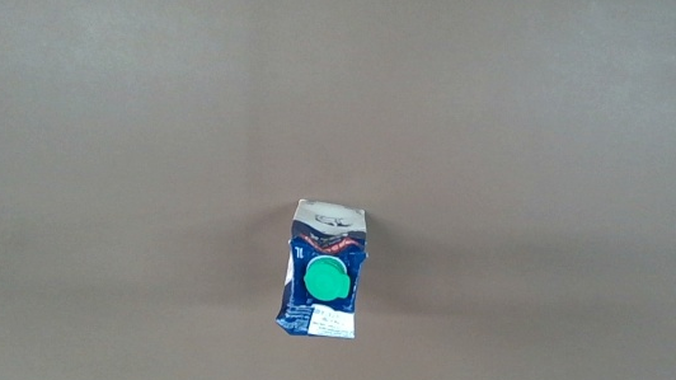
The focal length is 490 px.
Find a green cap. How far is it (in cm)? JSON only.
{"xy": [327, 272], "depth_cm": 37.5}
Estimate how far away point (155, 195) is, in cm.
55.1
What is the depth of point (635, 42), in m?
0.522
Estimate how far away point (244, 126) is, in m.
0.535
